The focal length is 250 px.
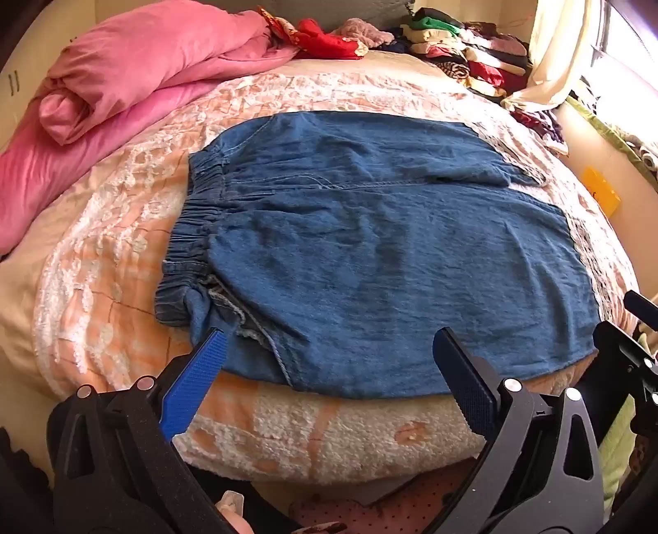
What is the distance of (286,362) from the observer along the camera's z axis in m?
0.14

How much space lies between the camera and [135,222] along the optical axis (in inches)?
7.87

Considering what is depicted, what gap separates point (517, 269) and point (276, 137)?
0.935 feet

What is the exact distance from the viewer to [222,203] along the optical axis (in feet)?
0.63

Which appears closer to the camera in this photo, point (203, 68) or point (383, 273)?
point (383, 273)

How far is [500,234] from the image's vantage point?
20.5cm

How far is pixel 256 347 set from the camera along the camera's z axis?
141 millimetres

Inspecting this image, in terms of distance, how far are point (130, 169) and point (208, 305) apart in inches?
11.42

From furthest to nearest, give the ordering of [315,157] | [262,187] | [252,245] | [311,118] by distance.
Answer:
[311,118] > [315,157] > [262,187] > [252,245]

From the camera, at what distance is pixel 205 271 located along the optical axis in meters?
0.15

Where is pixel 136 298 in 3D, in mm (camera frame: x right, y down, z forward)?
(-155, 29, 161)

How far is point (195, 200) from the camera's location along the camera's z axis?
0.19 meters

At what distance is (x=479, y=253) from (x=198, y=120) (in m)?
0.44

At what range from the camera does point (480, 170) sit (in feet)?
0.81

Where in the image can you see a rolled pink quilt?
(135, 74)

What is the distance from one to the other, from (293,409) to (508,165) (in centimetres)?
42.3

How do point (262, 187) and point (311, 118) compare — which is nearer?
point (262, 187)

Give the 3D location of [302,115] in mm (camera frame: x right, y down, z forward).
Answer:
(-34, -197, 298)
